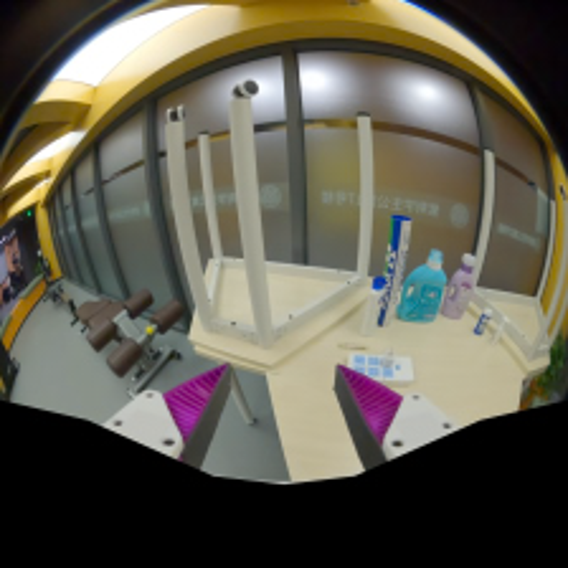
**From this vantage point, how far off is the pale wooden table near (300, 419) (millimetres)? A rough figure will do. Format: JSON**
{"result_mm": 465}

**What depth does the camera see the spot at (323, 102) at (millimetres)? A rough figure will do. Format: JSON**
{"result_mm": 741}

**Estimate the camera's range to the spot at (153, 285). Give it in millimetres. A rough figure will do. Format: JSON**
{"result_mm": 1684}

